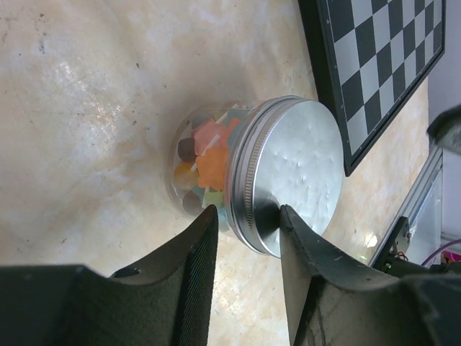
is the silver screw lid at pixel 297,169 on the gripper's right side
Format: JSON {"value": true}
Along the gripper's pointing direction, how far is the fingertip plane from the silver screw lid at pixel 297,169? Use inches. Format: JSON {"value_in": 0.8}
